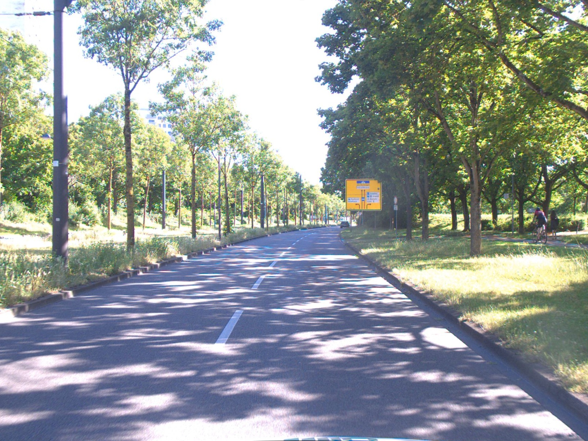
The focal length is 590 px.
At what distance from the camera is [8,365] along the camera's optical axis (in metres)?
6.13

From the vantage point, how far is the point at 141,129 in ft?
149

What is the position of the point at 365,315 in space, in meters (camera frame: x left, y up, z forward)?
(-1.16, -1.45, 9.52)

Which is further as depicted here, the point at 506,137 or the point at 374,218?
the point at 374,218

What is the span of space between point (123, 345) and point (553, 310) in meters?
6.07

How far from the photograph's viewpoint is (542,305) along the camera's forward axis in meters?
8.97

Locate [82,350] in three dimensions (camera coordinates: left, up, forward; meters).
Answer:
(2.38, -1.40, 6.73)

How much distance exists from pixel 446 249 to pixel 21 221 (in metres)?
41.5

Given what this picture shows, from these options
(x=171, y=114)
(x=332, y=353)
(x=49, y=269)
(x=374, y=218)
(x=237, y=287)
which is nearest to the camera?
(x=332, y=353)

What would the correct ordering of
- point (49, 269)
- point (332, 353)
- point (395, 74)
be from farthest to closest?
point (395, 74)
point (49, 269)
point (332, 353)

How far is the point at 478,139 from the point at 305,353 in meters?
15.6

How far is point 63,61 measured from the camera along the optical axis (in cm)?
1303

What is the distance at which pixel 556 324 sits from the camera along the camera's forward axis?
7.53 m

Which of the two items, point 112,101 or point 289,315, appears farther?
point 112,101

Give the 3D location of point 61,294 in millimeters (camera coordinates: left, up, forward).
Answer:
(4159, -1260, 10661)

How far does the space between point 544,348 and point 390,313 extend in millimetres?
3636

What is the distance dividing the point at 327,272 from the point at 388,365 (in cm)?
1081

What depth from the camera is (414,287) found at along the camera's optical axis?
40.0ft

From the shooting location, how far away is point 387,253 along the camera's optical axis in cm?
2298

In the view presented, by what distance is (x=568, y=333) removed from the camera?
6.89 metres

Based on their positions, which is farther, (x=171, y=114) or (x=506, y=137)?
(x=171, y=114)

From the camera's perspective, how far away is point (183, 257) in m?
21.4

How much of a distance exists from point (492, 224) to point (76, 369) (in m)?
54.9
